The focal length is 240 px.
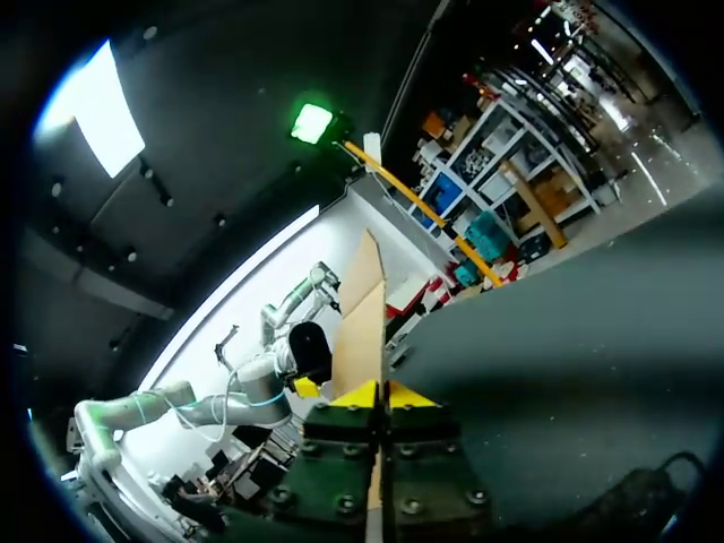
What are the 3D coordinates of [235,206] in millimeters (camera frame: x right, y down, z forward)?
(-2070, -1220, 2832)

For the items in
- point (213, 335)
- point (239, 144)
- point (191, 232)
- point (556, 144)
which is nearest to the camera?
point (556, 144)

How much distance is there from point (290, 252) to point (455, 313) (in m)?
3.237

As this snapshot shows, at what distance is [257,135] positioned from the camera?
2116 millimetres

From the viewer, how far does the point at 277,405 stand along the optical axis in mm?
469

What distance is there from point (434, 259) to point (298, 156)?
2.666 meters

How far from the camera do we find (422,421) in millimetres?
74

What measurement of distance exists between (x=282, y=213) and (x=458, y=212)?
2.685 meters

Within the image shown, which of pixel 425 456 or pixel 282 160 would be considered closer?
pixel 425 456

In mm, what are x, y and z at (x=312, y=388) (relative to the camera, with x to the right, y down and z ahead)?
(-85, 127, 281)

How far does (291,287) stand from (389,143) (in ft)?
8.982

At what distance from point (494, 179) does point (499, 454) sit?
2.665 metres

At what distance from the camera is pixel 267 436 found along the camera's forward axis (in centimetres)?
166.4

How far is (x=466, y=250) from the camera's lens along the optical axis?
1.111 m

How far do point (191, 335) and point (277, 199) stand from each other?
8.358ft

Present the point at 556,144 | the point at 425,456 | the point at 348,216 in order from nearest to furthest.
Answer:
the point at 425,456
the point at 556,144
the point at 348,216

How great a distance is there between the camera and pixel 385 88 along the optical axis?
2.352 meters

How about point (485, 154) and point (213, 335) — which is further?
point (213, 335)

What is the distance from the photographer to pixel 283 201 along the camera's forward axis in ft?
11.303

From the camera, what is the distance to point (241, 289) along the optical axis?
3.071m

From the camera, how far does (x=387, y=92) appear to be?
96.26 inches

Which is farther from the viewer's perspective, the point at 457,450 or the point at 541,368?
the point at 541,368

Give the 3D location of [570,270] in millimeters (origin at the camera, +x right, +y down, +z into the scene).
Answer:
(305, -31, 285)
